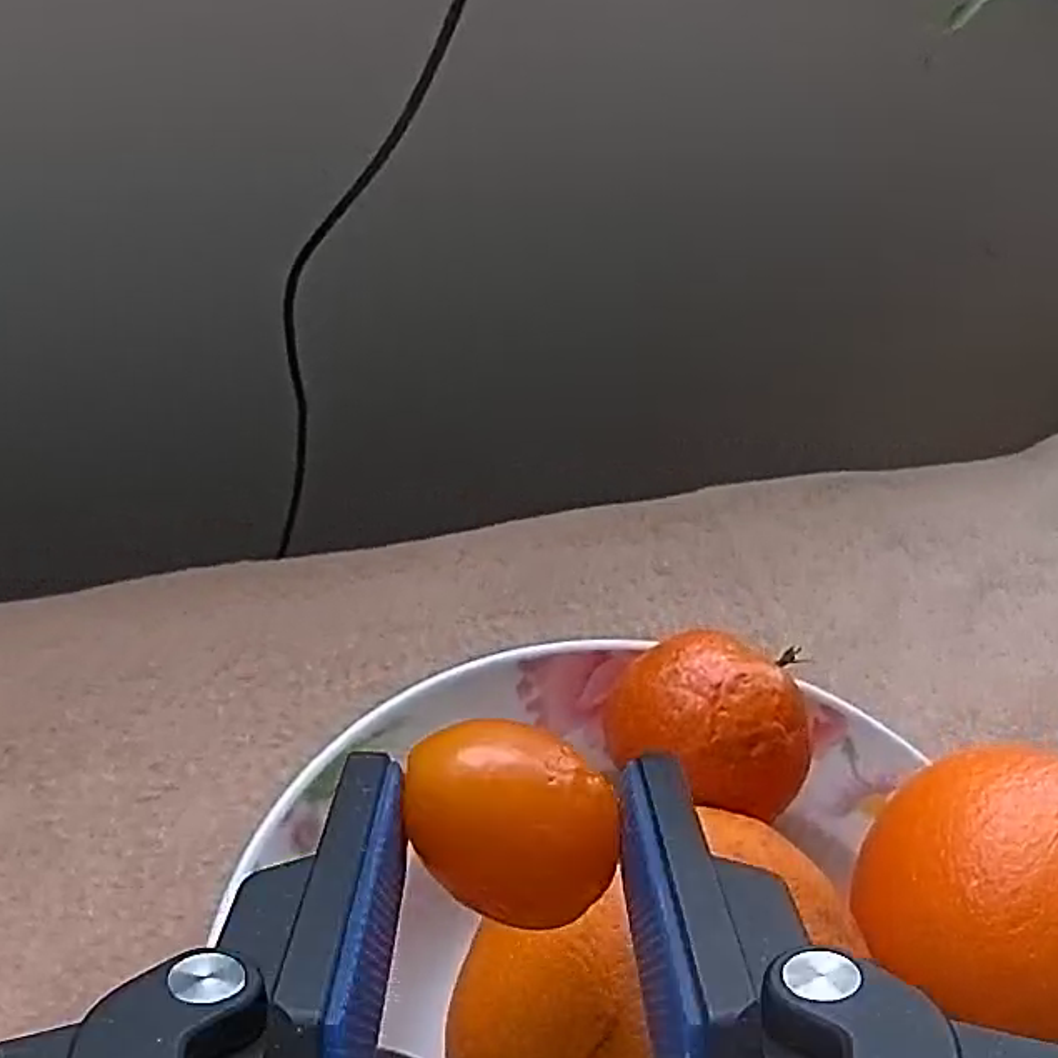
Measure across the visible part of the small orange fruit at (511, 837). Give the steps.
Physical span ≈ 2.4 cm
Edge pixels: (511, 722), (511, 925)
Span in pixels = 925 - 722 = 203 px
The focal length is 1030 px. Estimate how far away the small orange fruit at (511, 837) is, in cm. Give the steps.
Distance = focal length * physical span / span in pixels = 1030 * 2.4 / 203 = 12.2 cm
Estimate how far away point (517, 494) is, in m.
0.500
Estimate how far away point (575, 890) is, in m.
0.113
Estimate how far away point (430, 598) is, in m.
0.253
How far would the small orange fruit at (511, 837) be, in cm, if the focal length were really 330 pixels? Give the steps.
Distance = focal length * physical span / span in pixels = 330 * 2.4 / 203 = 3.9 cm
